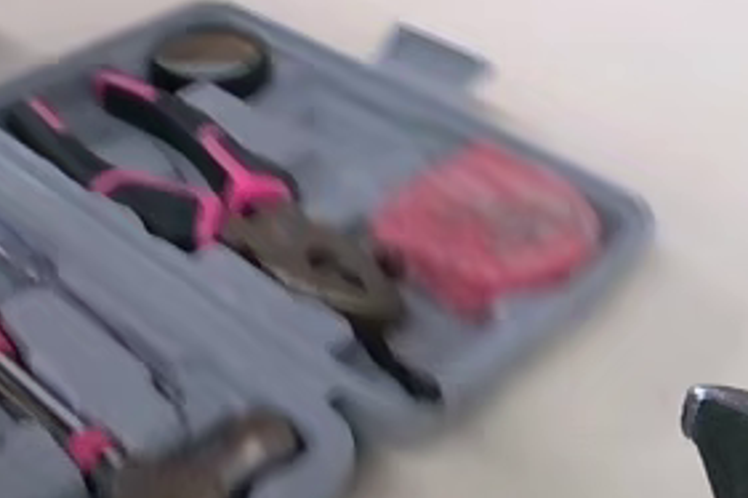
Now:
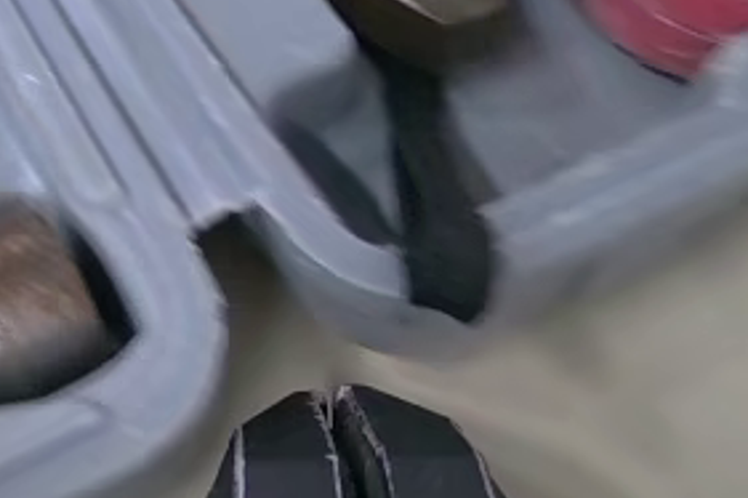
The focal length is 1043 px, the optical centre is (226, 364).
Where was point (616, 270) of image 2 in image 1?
[479, 388]
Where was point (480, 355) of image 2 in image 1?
[439, 442]
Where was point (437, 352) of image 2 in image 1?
[424, 429]
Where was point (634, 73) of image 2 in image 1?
[461, 318]
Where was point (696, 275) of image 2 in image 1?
[510, 386]
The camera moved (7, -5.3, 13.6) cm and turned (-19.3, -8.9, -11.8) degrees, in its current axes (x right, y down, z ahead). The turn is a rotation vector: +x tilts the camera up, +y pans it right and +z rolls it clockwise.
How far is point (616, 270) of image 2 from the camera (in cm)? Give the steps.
In image 1: (479, 388)
Lens distortion: small
Corrected for the turn = (479, 388) rotated by (19.3, 8.9, 11.8) degrees = (701, 95)
Shift in y = 95 − 270 = -175 px
Pixels from centre = 95 − 364 = -269 px
Depth = (focal length × move down − pixels from centre × move ahead) / shift = (1043 × (-5.3) − (-269) × 13.6) / (-175) = (-5527.9 − (-3658.4)) / (-175) = -1869.5 / (-175) = 10.7 cm
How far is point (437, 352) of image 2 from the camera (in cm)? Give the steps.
In image 1: (424, 429)
Lens distortion: small
Corrected for the turn = (424, 429) rotated by (19.3, 8.9, 11.8) degrees = (626, 128)
Shift in y = 128 − 352 = -224 px
Pixels from centre = 128 − 364 = -236 px
Depth = (focal length × move down − pixels from centre × move ahead) / shift = (1043 × (-5.3) − (-236) × 13.6) / (-224) = (-5527.9 − (-3209.6)) / (-224) = -2318.3 / (-224) = 10.3 cm
